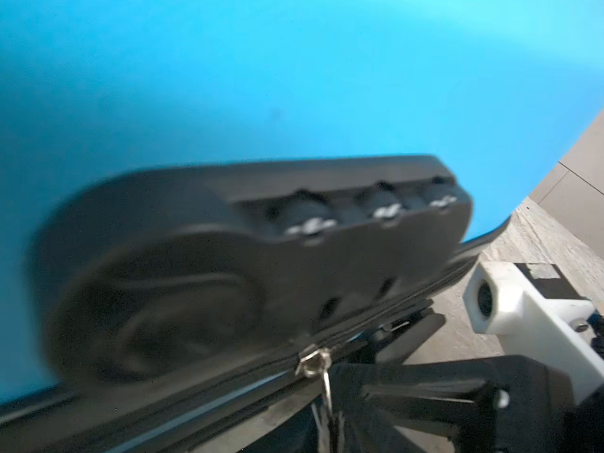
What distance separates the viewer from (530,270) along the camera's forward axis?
0.559 ft

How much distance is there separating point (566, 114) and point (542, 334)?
0.291ft

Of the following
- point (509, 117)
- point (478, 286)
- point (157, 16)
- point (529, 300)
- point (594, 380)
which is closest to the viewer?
point (157, 16)

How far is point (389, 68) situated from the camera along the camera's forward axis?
6.0cm

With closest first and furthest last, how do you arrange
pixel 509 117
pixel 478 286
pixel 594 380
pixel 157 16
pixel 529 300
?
pixel 157 16, pixel 509 117, pixel 594 380, pixel 529 300, pixel 478 286

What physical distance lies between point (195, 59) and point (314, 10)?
19mm

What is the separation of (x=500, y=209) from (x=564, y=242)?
0.362 meters

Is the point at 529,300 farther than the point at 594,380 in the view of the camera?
Yes

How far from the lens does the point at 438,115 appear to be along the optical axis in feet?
0.240

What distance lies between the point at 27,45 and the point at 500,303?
17.6 cm

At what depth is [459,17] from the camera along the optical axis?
0.203ft

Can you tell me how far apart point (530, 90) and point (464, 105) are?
29 mm

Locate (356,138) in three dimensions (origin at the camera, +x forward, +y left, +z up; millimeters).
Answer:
(65, -11, 16)

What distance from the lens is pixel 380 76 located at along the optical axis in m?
0.060

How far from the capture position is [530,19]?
0.240 feet

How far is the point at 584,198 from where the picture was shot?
50.5 cm

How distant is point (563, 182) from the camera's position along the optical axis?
53.1 cm

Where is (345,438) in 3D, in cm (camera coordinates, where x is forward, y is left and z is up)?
(7.6, -1.1, -4.9)

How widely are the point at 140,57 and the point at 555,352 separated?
0.563ft

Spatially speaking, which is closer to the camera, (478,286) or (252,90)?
(252,90)

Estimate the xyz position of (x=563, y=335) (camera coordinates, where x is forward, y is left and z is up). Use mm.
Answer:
(127, -113, -44)

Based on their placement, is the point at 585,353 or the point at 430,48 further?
the point at 585,353

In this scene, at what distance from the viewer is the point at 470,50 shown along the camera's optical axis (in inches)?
2.63
